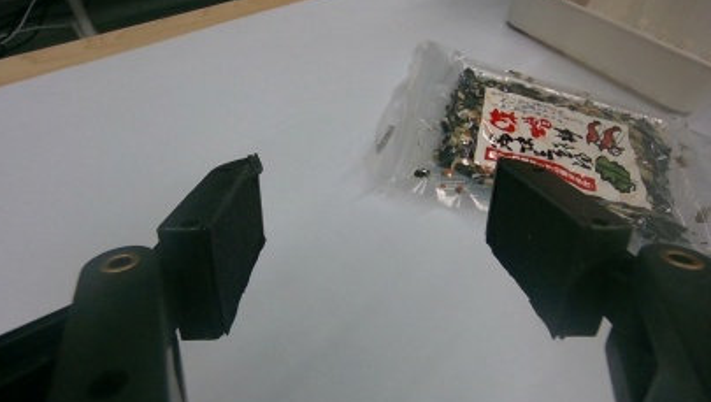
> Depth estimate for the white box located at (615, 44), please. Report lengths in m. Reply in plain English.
That's 0.358 m.
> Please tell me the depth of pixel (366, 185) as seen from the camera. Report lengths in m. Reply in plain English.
That's 0.263 m.
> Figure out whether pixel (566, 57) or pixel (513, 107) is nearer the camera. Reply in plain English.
Pixel (513, 107).
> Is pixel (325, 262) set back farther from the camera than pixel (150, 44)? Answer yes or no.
no
